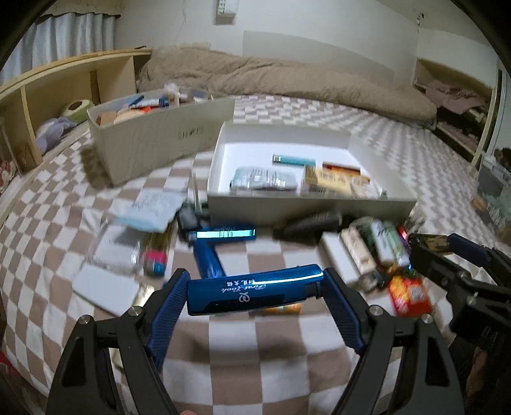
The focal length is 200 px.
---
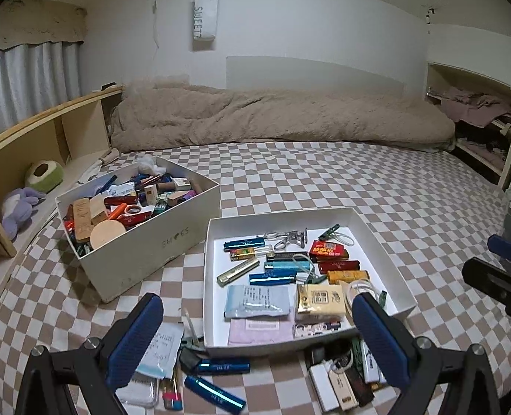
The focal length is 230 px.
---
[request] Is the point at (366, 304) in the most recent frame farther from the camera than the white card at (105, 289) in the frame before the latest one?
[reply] No.
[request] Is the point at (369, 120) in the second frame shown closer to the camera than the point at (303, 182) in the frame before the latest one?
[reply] No.
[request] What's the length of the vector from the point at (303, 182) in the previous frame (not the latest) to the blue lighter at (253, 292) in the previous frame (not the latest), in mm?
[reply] ~204 mm.
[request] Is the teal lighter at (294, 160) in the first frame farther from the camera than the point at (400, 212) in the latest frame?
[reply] No.
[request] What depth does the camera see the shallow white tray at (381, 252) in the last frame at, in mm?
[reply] ~366 mm.
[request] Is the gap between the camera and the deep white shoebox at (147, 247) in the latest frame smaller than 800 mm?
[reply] Yes.
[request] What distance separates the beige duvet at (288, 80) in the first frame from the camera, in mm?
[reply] ~821 mm.
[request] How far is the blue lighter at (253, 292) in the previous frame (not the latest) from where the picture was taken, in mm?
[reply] ~99 mm.
